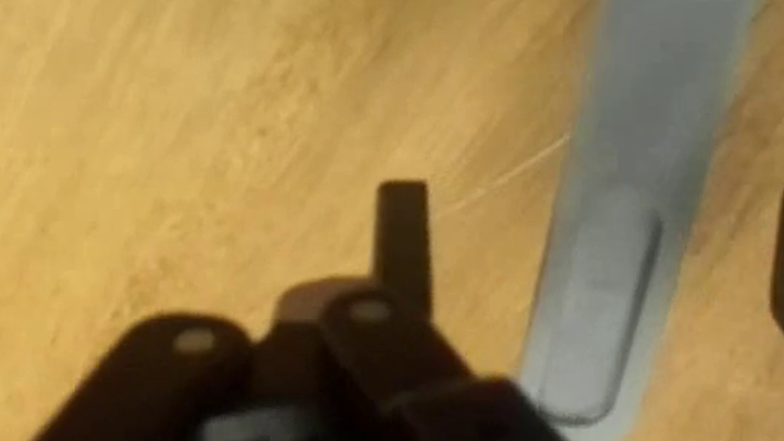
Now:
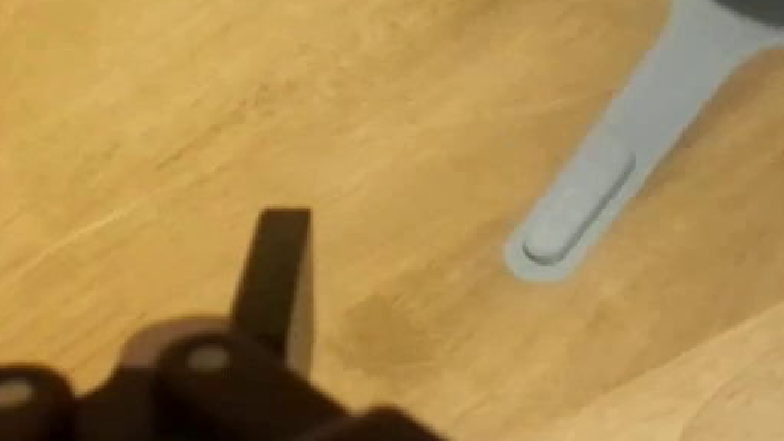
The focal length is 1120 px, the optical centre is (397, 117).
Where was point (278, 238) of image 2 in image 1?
on the gripper
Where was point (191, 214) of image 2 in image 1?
out of view
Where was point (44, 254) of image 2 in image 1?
out of view
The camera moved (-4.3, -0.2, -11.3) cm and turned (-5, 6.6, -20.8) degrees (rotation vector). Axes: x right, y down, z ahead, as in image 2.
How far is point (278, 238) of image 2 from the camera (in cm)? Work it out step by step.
Same point in image 1: it moves with the camera, so can't triangulate
Estimated depth ≈ 14.5 cm
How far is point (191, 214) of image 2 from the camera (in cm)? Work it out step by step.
Same point in image 1: out of view, so can't triangulate
Estimated depth ≈ 35.4 cm
